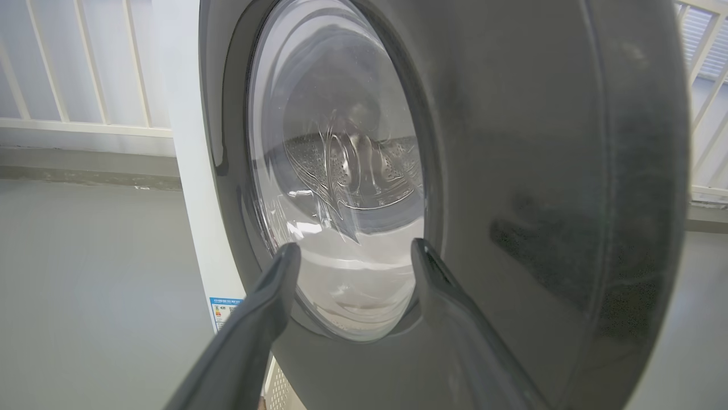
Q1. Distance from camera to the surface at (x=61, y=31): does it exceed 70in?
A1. No

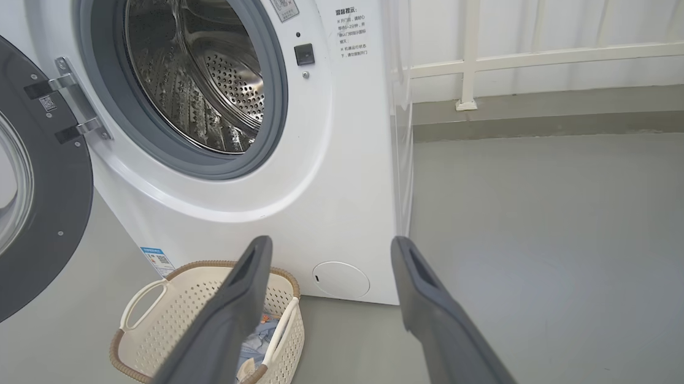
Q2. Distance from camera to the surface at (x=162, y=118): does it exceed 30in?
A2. No

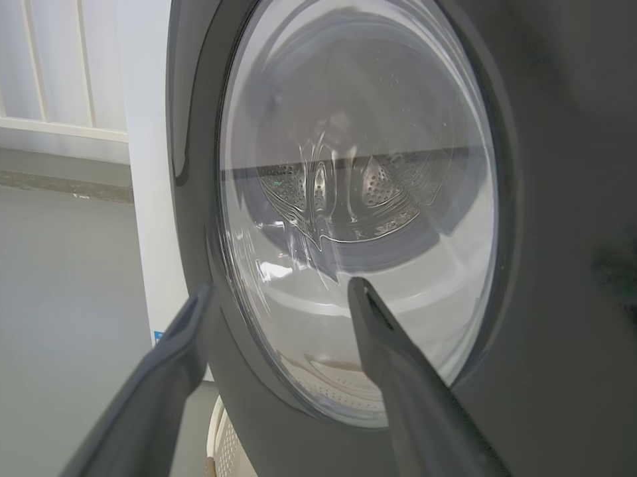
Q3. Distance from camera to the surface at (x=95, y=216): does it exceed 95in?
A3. No

